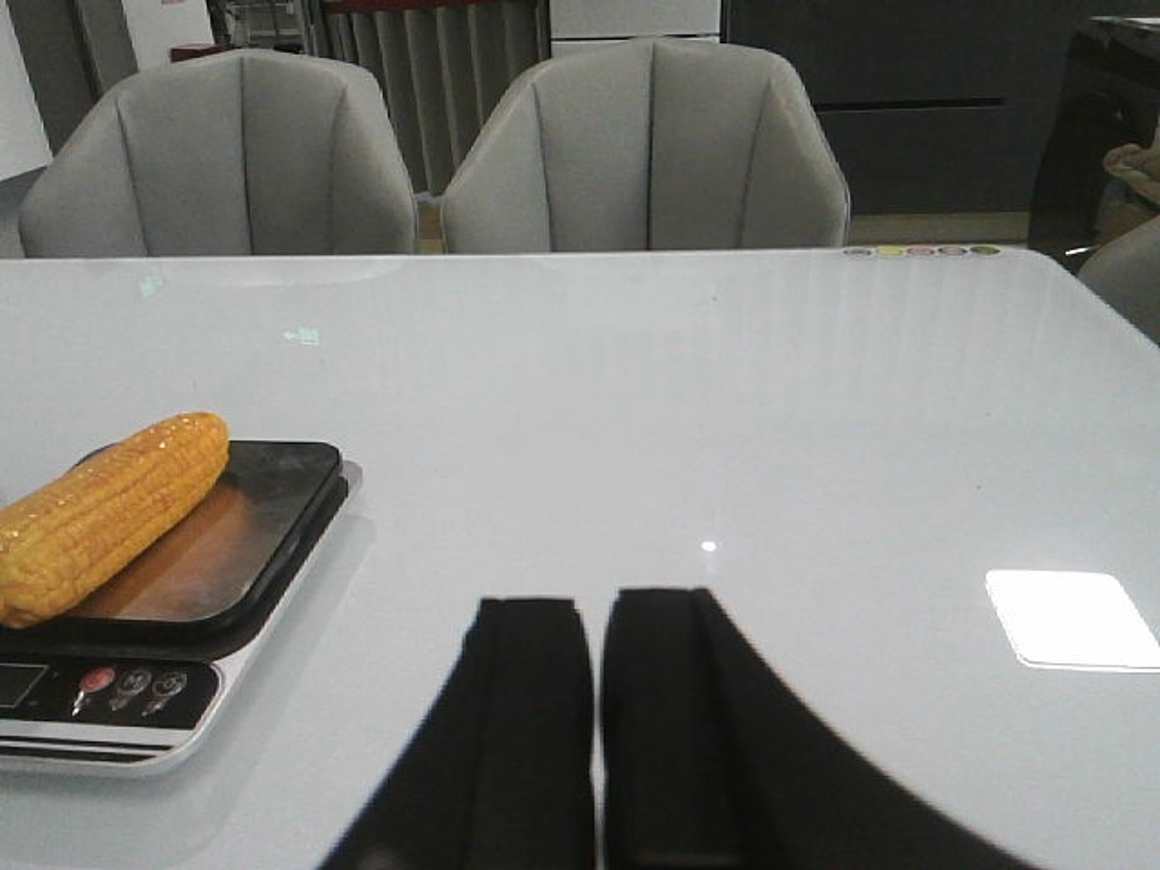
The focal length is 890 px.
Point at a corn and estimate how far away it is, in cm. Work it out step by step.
Position in the image: (82, 526)
Opposite edges: (77, 464), (132, 556)
Apparent size = √((132 - 77)² + (556 - 464)²) = 107 px
Physical size ≈ 4.5 cm
Distance from the camera = focal length × physical size / apparent size = 890 × 4.5 / 107 = 37.4 cm
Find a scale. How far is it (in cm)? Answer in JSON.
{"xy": [115, 687], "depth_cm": 33.2}
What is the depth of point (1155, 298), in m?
0.690
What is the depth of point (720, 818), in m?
0.076
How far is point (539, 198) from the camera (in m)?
1.117
